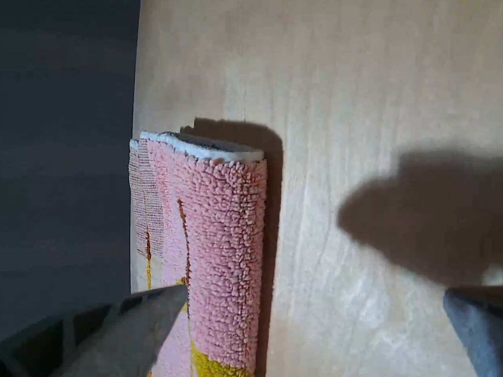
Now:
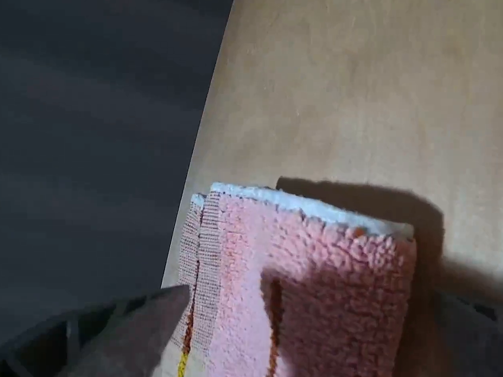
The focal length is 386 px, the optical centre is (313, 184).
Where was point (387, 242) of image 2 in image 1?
[236, 165]
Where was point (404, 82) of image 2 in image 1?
[259, 42]
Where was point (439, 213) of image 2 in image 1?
[279, 138]
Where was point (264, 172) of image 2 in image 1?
[184, 114]
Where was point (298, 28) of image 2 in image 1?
out of view
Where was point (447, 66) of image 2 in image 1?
[280, 30]
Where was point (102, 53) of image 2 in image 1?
[40, 6]
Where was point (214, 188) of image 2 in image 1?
[142, 136]
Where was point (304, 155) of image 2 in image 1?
[208, 99]
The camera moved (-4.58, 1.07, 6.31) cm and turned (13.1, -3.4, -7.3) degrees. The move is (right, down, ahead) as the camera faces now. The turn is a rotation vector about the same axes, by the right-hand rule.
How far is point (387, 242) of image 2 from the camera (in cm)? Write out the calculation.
Same point in image 1: (236, 165)
Lens distortion: small
Corrected for the turn = (236, 165) rotated by (-13.1, 3.4, 7.3) degrees = (256, 245)
Parallax in x = 256 - 387 = -131 px
Pixels from centre = 256 - 313 = -57 px
Depth = (focal length * move right - pixels from centre * move ahead) / parallax = (386 * (-4.58) - (-57) * 6.31) / (-131) = (-1767.88 - (-359.67)) / (-131) = -1408.21 / (-131) = 10.7 cm
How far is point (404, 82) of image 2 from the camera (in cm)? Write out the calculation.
Same point in image 1: (259, 42)
Lens distortion: small
Corrected for the turn = (259, 42) rotated by (-13.1, 3.4, 7.3) degrees = (296, 132)
Parallax in x = 296 - 404 = -108 px
Pixels from centre = 296 - 313 = -17 px
Depth = (focal length * move right - pixels from centre * move ahead) / parallax = (386 * (-4.58) - (-17) * 6.31) / (-108) = (-1767.88 - (-107.27)) / (-108) = -1660.61 / (-108) = 15.4 cm
